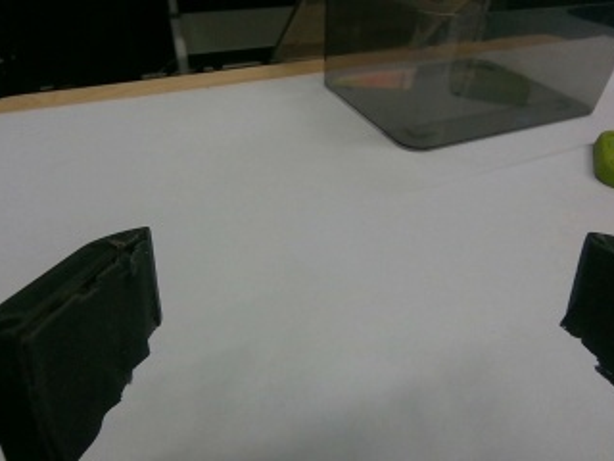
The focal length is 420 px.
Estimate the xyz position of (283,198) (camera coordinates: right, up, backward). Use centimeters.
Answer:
(-1.5, 2.0, -27.0)

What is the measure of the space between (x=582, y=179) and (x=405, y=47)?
6.33 inches

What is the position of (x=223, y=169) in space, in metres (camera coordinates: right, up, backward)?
(-0.058, 0.042, -0.294)

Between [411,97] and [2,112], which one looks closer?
[411,97]

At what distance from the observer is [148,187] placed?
0.28 m

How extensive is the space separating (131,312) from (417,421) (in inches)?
4.93

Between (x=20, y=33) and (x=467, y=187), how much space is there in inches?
70.72

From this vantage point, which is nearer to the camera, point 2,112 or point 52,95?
point 2,112

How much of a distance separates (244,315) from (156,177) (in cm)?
13.7

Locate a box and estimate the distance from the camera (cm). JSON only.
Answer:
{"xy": [476, 66], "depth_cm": 28.7}

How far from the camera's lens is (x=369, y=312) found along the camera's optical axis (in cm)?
20.0

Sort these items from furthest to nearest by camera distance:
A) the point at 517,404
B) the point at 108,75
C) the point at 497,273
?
the point at 108,75
the point at 497,273
the point at 517,404

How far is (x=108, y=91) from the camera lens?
0.45 metres

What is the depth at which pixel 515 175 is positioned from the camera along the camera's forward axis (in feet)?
0.98

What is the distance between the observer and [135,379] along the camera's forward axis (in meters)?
0.17

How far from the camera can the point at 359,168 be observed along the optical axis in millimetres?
301

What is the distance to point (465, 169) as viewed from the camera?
0.991 ft

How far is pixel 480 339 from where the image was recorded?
0.19 m
